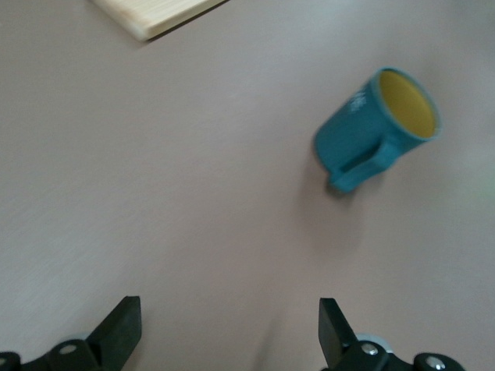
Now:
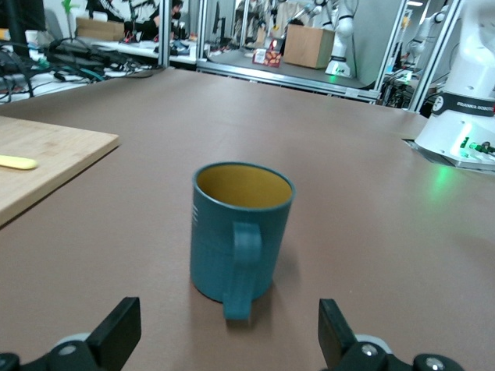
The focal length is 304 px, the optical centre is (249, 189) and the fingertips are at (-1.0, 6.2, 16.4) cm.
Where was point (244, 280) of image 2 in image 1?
[366, 173]
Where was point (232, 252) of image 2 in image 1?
[372, 152]
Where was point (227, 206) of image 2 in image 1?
[391, 122]
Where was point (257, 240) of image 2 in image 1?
[395, 155]
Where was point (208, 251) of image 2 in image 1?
[349, 136]
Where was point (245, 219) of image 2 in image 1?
[396, 135]
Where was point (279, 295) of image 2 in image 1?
[365, 186]
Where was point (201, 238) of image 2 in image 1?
[350, 124]
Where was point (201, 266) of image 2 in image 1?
[333, 141]
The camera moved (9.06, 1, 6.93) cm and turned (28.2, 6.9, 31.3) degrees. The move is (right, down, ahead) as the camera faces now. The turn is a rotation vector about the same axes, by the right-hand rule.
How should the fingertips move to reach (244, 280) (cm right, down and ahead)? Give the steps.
Same point in image 1: (366, 173)
Lens distortion: small
Without the rotation = (366, 173) rotated by (-28.2, -6.9, -31.3) degrees = (347, 269)
Shift in x = 347 − 244 = 103 px
Pixels from centre = 347 − 249 = 98 px
Depth = (focal length × move right − pixels from centre × move ahead) / shift = (304 × 9.06 − 98 × 6.93) / 103 = (2754.24 − 679.14) / 103 = 2075.1 / 103 = 20.1 cm
Right of the camera = (x − centre x) × depth / focal length = (244 − 249) × 20.1 / 304 = -0.3 cm
Down from the camera = (y − centre y) × depth / focal length = (280 − 189) × 20.1 / 304 = 6.0 cm
Offset = (right, down, depth) − fingertips = (-0.3, 6.0, 20.1) − (-1.0, 6.2, 16.4) = (0.7, -0.2, 3.7) cm
Between the fingers? no
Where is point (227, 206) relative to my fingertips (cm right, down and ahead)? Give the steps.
Same point in image 1: (391, 122)
Lens distortion: small
Without the rotation = (391, 122) rotated by (-28.2, -6.9, -31.3) degrees = (333, 216)
Shift in x = 333 − 227 = 106 px
Pixels from centre = 333 − 249 = 84 px
Depth = (focal length × move right − pixels from centre × move ahead) / shift = (304 × 9.06 − 84 × 6.93) / 106 = (2754.24 − 582.12) / 106 = 2172.12 / 106 = 20.5 cm
Right of the camera = (x − centre x) × depth / focal length = (227 − 249) × 20.5 / 304 = -1.5 cm
Down from the camera = (y − centre y) × depth / focal length = (206 − 189) × 20.5 / 304 = 1.1 cm
Offset = (right, down, depth) − fingertips = (-1.5, 1.1, 20.5) − (-1.0, 6.2, 16.4) = (-0.5, -5.1, 4.1) cm
Between the fingers? no
